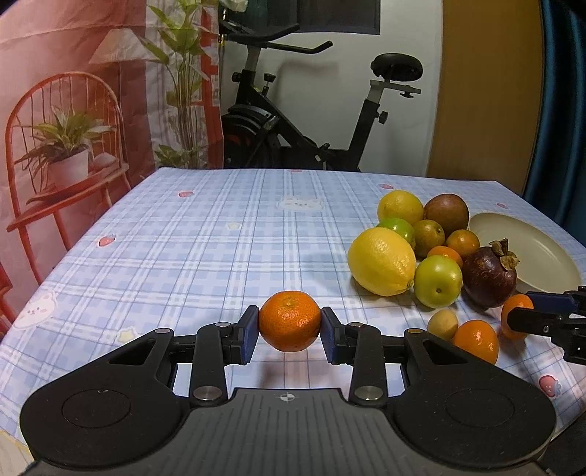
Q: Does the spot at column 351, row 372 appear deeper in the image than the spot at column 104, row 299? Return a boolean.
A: false
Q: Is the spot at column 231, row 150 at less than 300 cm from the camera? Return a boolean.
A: true
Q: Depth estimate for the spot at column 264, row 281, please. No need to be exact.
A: 25 cm
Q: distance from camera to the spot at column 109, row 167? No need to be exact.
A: 70 cm
